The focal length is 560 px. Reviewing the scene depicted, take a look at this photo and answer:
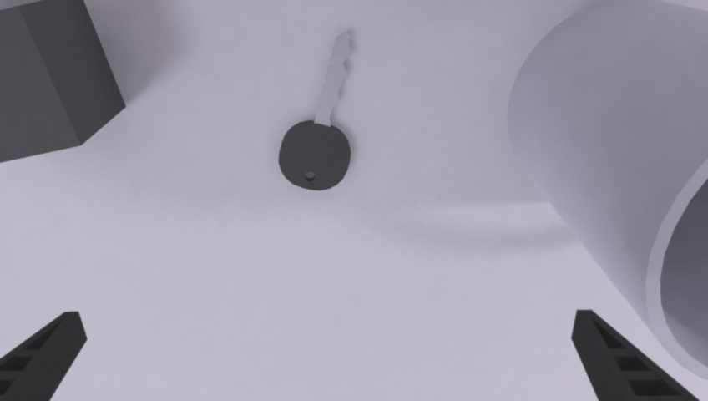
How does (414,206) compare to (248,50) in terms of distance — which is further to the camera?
(414,206)

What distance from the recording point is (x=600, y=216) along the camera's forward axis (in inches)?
5.28

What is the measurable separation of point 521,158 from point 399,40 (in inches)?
2.36

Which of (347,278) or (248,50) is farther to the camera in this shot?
(347,278)

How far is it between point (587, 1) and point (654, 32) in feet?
0.15

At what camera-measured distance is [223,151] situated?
0.21 metres

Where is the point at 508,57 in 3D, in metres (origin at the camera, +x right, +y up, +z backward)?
(0.055, 0.050, -0.197)

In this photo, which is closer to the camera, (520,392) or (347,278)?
(347,278)

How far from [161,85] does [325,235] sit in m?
0.08

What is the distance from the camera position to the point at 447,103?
0.20 m

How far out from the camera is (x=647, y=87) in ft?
0.43

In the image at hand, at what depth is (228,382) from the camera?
0.26m

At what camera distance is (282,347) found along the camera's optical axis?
25.0 centimetres

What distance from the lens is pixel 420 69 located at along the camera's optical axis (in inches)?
7.77

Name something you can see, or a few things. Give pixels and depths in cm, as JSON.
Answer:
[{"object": "block", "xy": [52, 78], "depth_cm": 15.6}, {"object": "key", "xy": [318, 135], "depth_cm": 20.3}]

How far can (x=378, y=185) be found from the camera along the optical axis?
0.711 ft

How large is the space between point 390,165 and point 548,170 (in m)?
0.06

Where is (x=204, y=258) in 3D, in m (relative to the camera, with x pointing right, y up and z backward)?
(-0.061, -0.024, -0.228)
